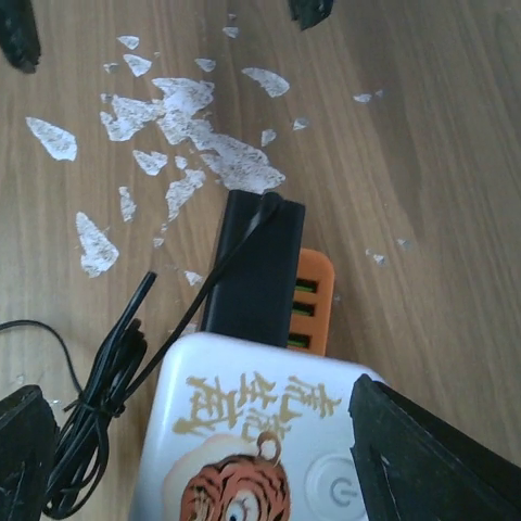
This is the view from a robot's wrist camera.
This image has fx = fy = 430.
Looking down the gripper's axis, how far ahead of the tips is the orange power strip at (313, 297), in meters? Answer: 0.071 meters
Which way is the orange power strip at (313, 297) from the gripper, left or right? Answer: right
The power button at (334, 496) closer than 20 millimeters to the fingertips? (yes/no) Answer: no
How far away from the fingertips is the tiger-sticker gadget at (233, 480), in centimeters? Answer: 1.6 centimeters
